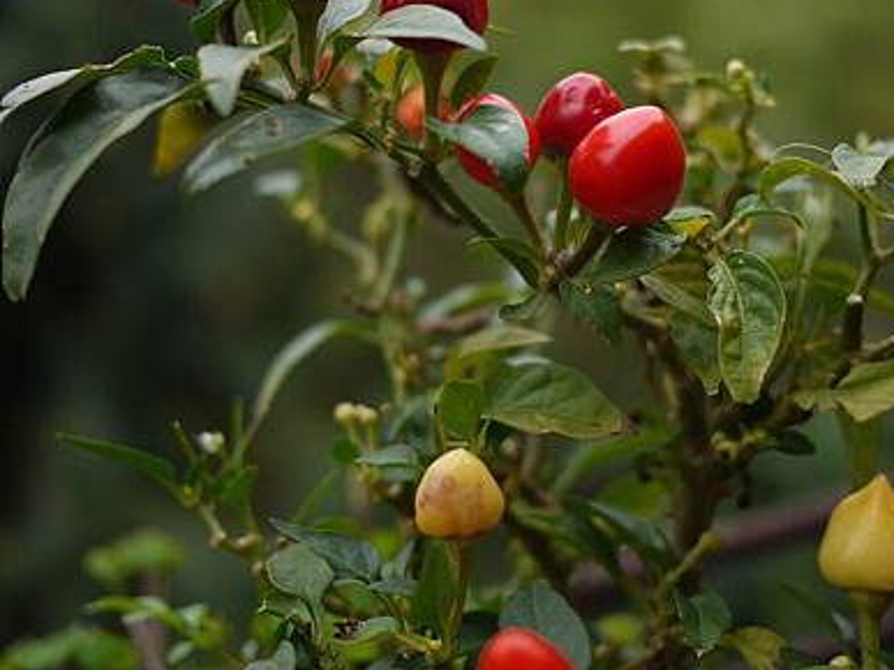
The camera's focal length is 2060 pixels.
Question: Depth to the glossy red fruit seen at [629, 167], please.
A) 7.7 centimetres
B) 67.6 centimetres
C) 15.9 centimetres
D) 32.8 centimetres
Answer: D

Question: Find the distance between the pale yellow pepper seen at [872, 541] and the camera.
A) 35.3 centimetres
B) 63.4 centimetres
Answer: A

Question: Which has the larger distance to the camera, the point at [40, 176] or the point at [377, 299]?
A) the point at [377, 299]
B) the point at [40, 176]
Answer: A

Question: If I'm looking through this camera, how far away is the green leaf seen at [257, 142]?
A) 18.0 centimetres
B) 31.2 centimetres
C) 10.4 centimetres
Answer: B

Question: Any idea how far the pale yellow pepper seen at [872, 541] is from the green leaf seen at [257, 142]?
A) 23.6 centimetres
B) 6.9 centimetres
C) 12.7 centimetres
Answer: C

Question: I want to know how far the point at [509, 407] is from the camera.
A) 36.3 centimetres
B) 54.8 centimetres
C) 24.0 centimetres
D) 15.9 centimetres
Answer: A

